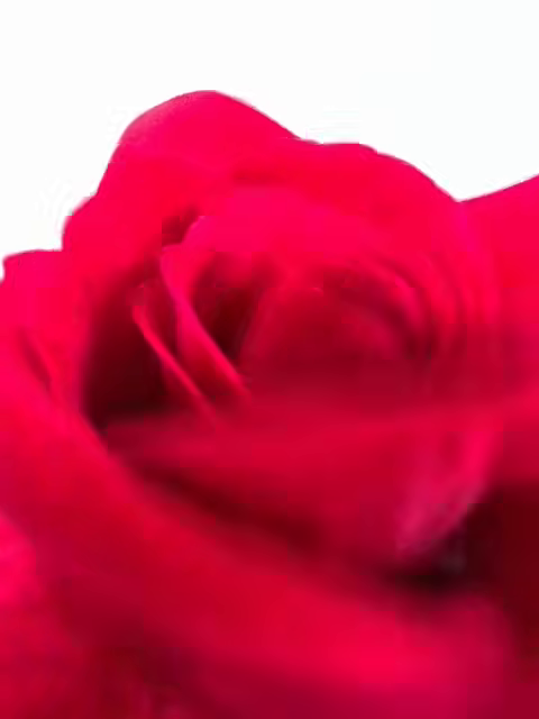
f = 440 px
distance from camera to pixel [286, 3]? (Unit: inches) -> 7.6 inches
Let me know the depth of pixel [331, 64]. (Unit: inches) -> 8.1 inches
From the camera's point of view, is pixel [450, 100] more than 8 inches away? Answer yes or no. -> yes
Could you work out the distance between pixel [511, 32] and pixel [478, 65]? (Unit: inches) -> 1.4 inches
